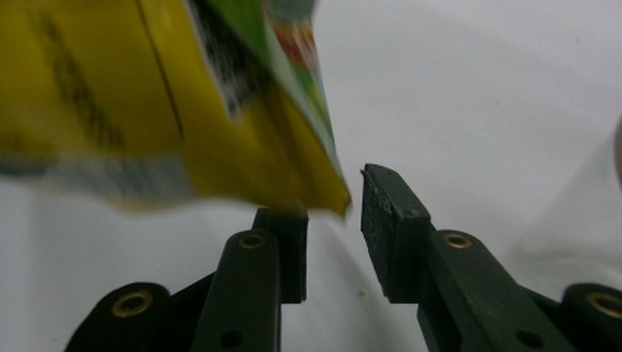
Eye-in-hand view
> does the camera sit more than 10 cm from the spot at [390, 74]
yes
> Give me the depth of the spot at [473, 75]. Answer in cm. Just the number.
19.7
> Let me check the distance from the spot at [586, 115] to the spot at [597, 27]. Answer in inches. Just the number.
4.0
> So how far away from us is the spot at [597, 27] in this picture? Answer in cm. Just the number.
21.8
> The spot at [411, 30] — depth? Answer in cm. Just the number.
23.9
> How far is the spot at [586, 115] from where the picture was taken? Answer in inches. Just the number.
6.6
